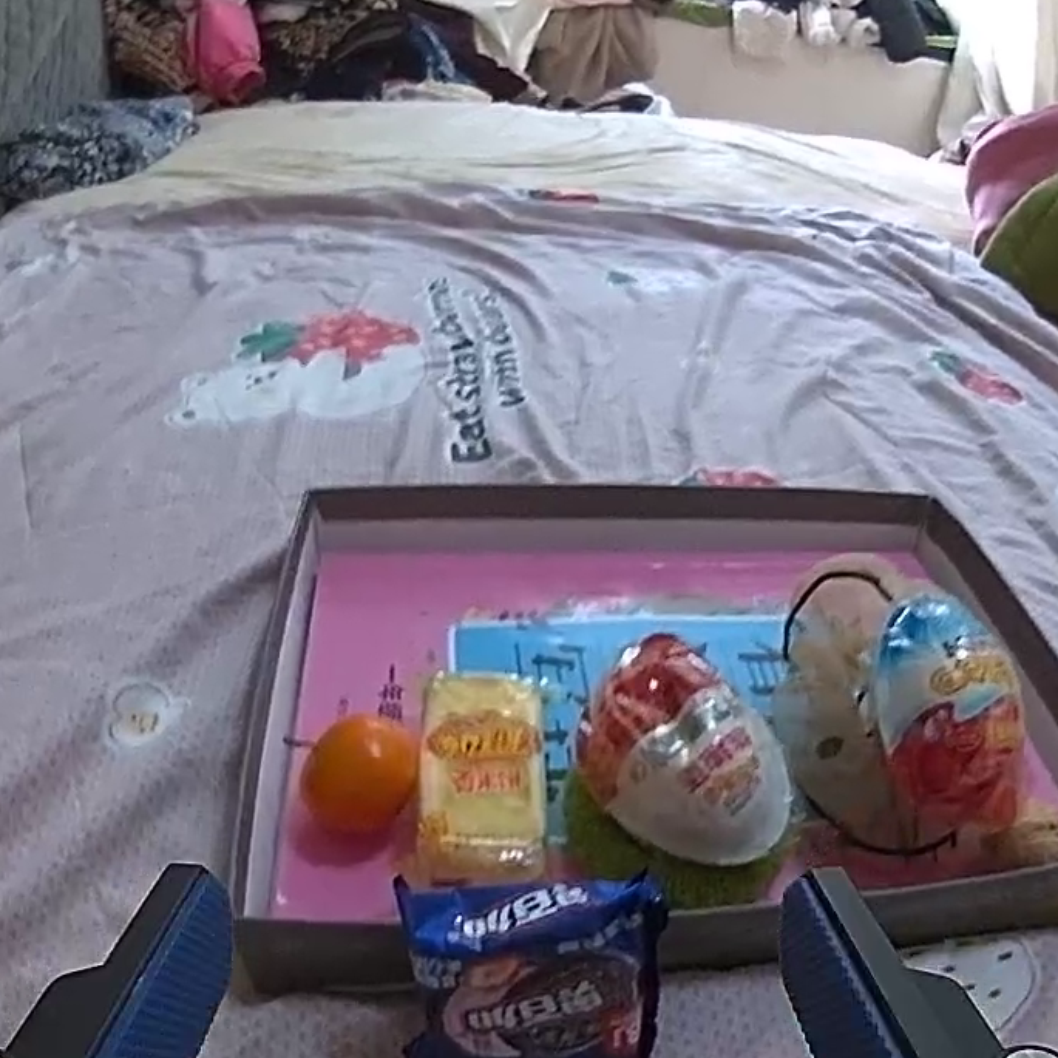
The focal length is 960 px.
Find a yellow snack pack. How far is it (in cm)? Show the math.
Position in the image: (479, 768)
Edges: (417, 778), (545, 778)
Size in pixels = 545 - 417 = 128 px
Physical size ≈ 3.9 cm
Depth = focal length · physical size / size in pixels = 960 · 3.9 / 128 = 29.2 cm
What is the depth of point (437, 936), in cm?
21.3
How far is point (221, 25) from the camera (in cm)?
144.9
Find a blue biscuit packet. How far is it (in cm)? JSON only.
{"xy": [533, 973], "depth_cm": 21.5}
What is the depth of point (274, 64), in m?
1.557
